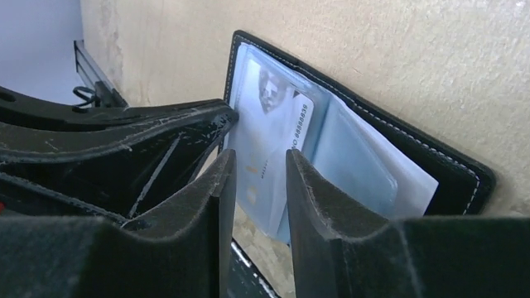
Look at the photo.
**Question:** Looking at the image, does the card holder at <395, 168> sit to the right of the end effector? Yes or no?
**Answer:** Yes.

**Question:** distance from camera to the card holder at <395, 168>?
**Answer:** Approximately 5.4 inches.

